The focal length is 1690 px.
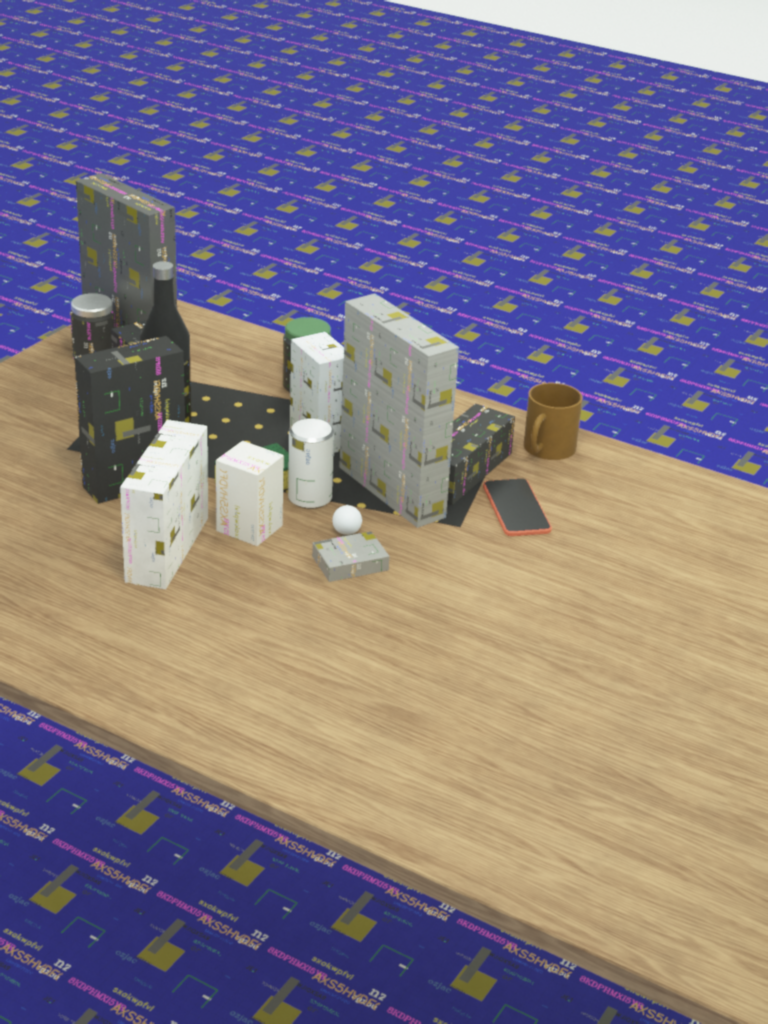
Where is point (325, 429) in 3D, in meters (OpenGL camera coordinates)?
(-0.086, 0.122, -2.495)

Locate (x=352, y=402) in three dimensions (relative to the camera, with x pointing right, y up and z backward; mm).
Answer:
(-48, 166, -2552)

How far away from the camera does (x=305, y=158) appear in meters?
5.824

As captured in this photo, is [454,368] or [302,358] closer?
[454,368]

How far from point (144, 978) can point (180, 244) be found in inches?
114.90

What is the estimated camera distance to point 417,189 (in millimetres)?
5628

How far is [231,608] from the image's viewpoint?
2.313 metres

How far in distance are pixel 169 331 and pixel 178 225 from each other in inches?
110.85

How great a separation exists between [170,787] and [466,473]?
92.9 centimetres

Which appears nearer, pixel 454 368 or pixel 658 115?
pixel 454 368

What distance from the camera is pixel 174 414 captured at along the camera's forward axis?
251.8 centimetres

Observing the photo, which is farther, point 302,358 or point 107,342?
point 107,342

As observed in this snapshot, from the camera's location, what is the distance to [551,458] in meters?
2.689

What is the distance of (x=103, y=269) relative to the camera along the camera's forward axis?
2885mm

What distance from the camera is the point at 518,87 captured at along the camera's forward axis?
6572mm

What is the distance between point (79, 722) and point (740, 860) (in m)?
0.820

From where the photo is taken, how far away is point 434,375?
7.793 feet
